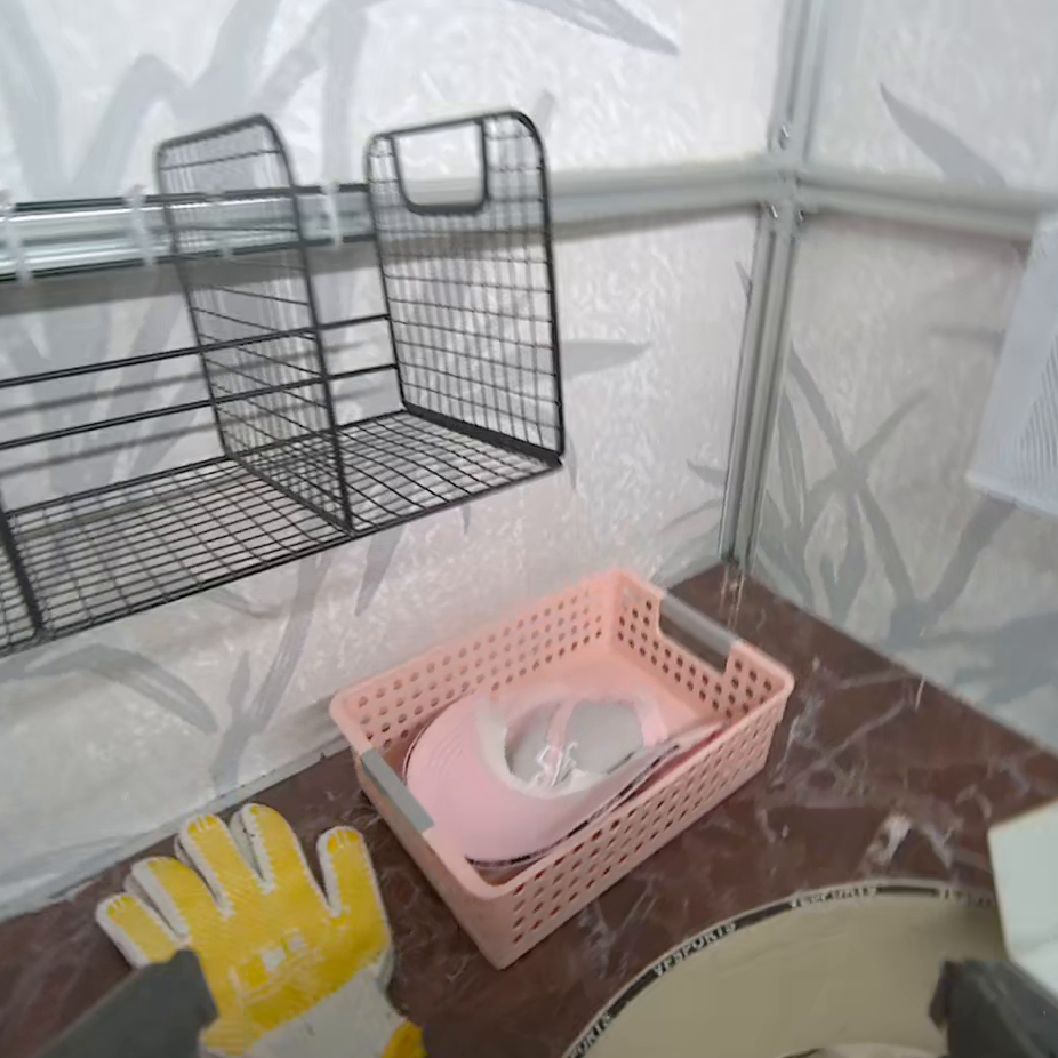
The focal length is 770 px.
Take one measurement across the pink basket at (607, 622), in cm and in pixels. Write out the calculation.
Real size ~ 21.7 cm
Opposite edges: (495, 626), (661, 846)
Size in the image = sqrt((661 - 495)**2 + (846 - 626)**2) = 276 px
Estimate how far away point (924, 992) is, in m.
0.213
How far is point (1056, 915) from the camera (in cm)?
16.0
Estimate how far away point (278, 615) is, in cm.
59.7
